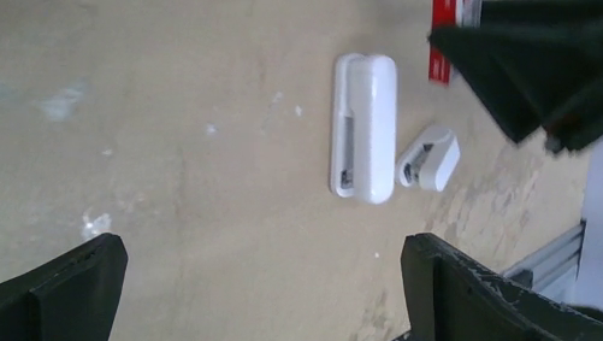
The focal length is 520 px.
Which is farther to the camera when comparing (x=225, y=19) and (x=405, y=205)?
(x=405, y=205)

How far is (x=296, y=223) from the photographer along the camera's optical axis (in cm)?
37.5

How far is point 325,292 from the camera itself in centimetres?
41.3

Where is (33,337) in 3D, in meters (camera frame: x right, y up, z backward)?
(-0.049, -0.031, -0.094)

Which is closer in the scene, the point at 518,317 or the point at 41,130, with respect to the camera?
the point at 518,317

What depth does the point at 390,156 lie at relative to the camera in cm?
36.8

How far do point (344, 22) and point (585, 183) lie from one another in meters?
0.616

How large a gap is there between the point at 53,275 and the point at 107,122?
171mm

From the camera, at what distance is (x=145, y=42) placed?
0.267 metres

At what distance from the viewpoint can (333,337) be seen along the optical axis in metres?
0.434

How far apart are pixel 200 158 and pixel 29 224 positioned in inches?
3.87

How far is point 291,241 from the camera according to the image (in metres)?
0.375

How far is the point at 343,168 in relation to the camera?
0.383m

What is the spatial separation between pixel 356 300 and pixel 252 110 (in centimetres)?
20.6

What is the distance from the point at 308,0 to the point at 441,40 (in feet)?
0.319

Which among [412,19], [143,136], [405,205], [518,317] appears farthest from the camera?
[405,205]

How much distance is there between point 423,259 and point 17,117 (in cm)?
19.3

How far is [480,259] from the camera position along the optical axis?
0.602 m

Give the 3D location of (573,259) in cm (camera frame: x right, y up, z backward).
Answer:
(43.0, -14.0, -82.0)

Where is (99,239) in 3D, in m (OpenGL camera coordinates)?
(-0.052, -0.018, -0.132)

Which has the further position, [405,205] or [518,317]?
[405,205]

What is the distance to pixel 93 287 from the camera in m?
0.122

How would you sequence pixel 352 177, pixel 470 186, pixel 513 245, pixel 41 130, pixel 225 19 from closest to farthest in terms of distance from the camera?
pixel 41 130
pixel 225 19
pixel 352 177
pixel 470 186
pixel 513 245
